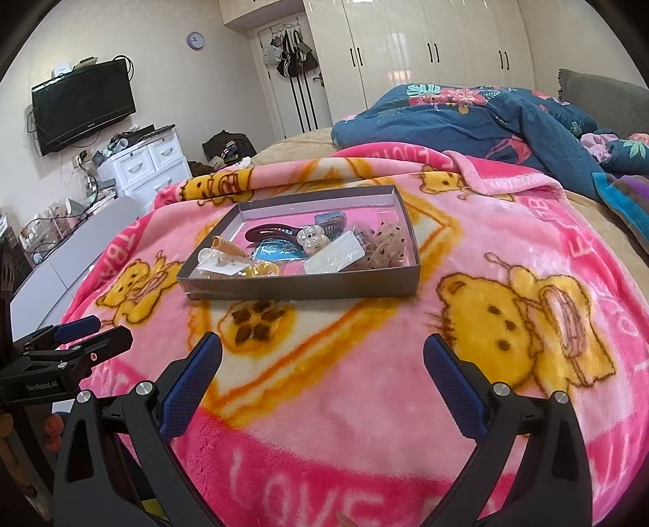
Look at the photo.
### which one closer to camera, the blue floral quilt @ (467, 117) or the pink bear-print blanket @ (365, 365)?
The pink bear-print blanket

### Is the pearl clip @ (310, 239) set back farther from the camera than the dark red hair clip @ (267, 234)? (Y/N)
N

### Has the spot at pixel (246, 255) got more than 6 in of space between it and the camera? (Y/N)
Y

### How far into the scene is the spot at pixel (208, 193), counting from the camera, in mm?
560 mm

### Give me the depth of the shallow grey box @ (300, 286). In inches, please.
10.4 in

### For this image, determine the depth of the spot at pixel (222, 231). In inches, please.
16.4 in

